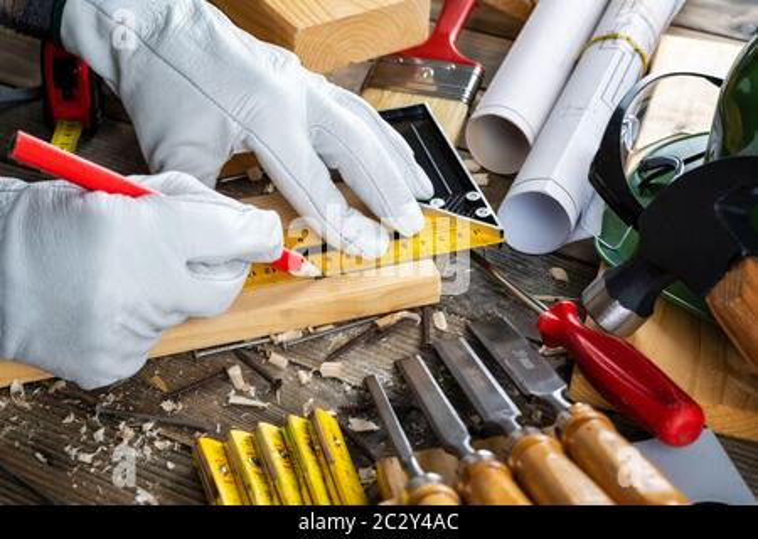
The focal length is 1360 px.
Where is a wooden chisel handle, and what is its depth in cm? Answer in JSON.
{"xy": [613, 460], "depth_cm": 74.4}
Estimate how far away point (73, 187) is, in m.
0.870
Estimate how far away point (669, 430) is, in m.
0.832
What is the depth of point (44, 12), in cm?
98.2
